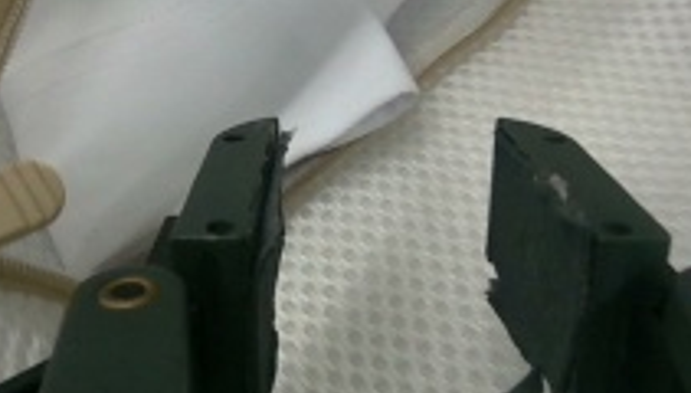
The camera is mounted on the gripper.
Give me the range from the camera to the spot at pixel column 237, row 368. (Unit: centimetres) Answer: Estimated at 7.6 cm.
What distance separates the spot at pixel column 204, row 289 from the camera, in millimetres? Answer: I'd estimate 75 mm.
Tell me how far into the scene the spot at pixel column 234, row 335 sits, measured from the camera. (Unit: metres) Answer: About 0.075 m.
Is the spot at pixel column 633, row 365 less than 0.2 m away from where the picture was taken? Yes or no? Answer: Yes.
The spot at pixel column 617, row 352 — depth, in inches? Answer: Maybe 2.9 in.
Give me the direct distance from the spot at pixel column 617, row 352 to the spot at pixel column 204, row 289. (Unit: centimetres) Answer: approx 4.3 cm
